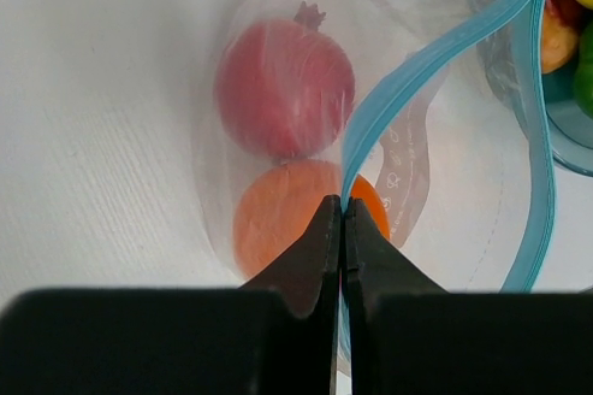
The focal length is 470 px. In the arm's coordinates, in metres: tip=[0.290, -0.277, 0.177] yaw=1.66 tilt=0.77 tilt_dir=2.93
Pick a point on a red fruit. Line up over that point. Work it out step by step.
Red fruit: at (285, 77)
Going straight down, the gripper lands at: (299, 162)
Error right in the picture ≈ -0.006 m
Error up in the picture ≈ 0.042 m
Picture right, in the arm's axes = (cos(yaw), sin(yaw)) = (cos(1.66), sin(1.66)) = (-0.089, 0.996)
Picture up, in the arm's axes = (-sin(yaw), cos(yaw)) = (-0.996, -0.089)
Move = error right × picture right + error up × picture up = -0.006 × (-0.089, 0.996) + 0.042 × (-0.996, -0.089) = (-0.041, -0.010) m
Target = tip + move = (0.290, -0.277) + (-0.041, -0.010) = (0.249, -0.287) m
Distance to move = √((-0.041)² + (-0.010)²) = 0.042 m
Lined up before the move (within 0.02 m)? 0.042 ≥ 0.02, so no
